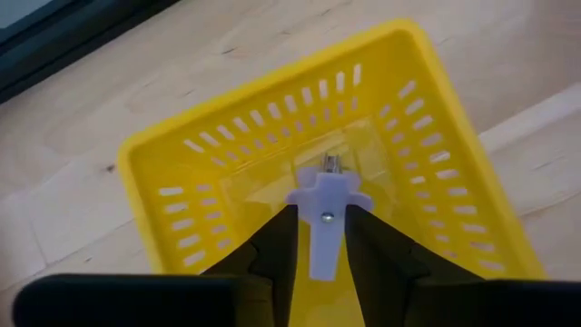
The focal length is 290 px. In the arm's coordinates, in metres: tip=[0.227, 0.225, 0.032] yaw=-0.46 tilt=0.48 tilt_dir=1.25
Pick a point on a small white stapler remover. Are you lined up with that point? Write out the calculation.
Small white stapler remover: pixel (325, 218)
Where the gripper would land: (320, 217)
Offset right in the image ≈ 0.002 m
Offset up in the image ≈ 0.000 m
Image right, in the arm's axes = (cos(yaw), sin(yaw)) = (cos(-0.46), sin(-0.46)) = (0.896, -0.444)
Image up, in the arm's axes = (-sin(yaw), cos(yaw)) = (0.444, 0.896)
Move = offset right × image right + offset up × image up = 0.002 × (0.896, -0.444) + 0.000 × (0.444, 0.896) = (0.002, -0.001) m
Target = tip + move = (0.227, 0.225) + (0.002, -0.001) = (0.229, 0.224) m
Length of the move = √(0.002² + (-0.001)²) = 0.002 m
Lined up (within 0.02 m)? 0.002 < 0.02, so yes
